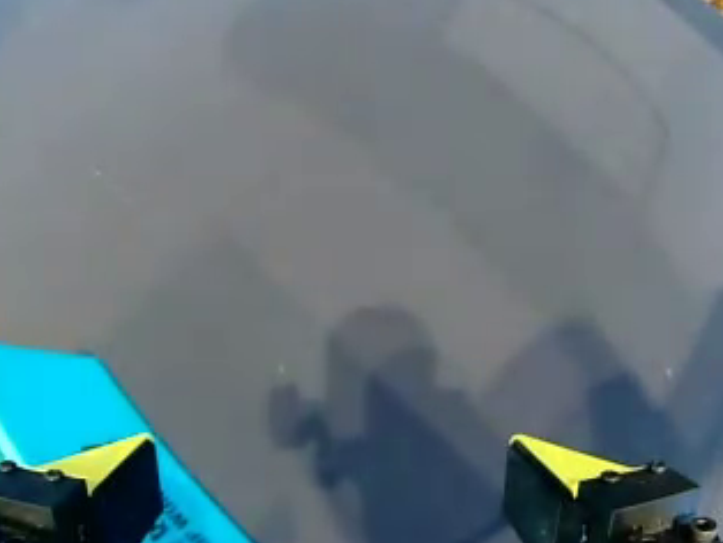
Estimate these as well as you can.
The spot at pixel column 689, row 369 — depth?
0.294 m
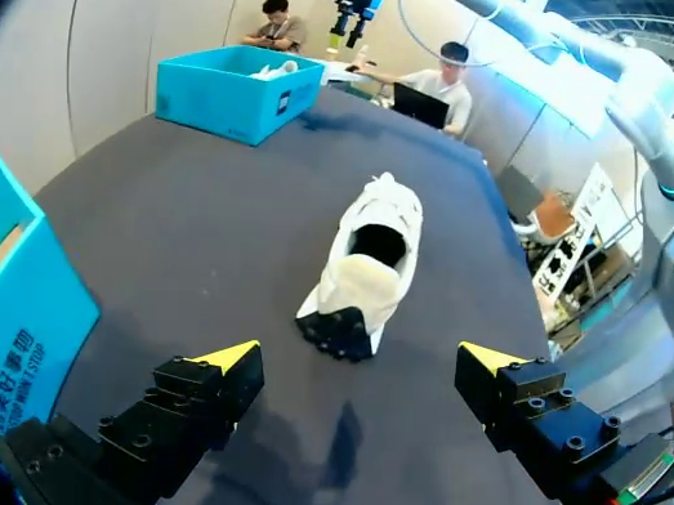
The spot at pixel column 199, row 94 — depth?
0.433 m
